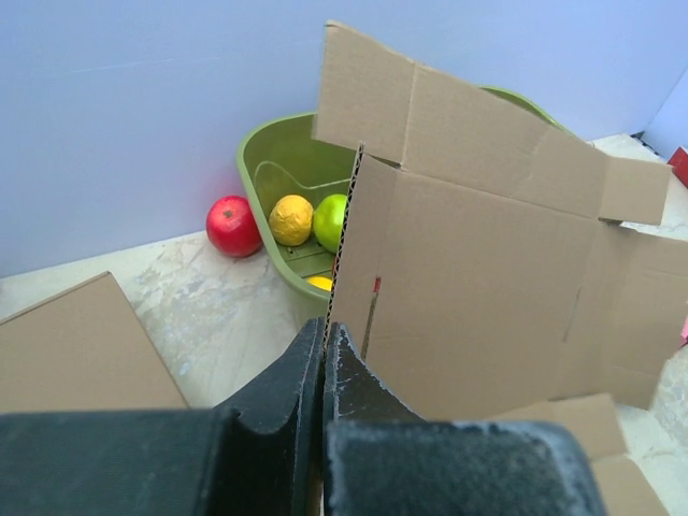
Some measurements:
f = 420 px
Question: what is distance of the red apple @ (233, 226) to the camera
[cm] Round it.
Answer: Roughly 52 cm

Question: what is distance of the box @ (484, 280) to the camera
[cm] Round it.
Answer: Roughly 29 cm

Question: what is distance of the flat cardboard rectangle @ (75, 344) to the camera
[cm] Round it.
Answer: Roughly 41 cm

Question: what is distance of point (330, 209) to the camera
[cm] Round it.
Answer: Roughly 50 cm

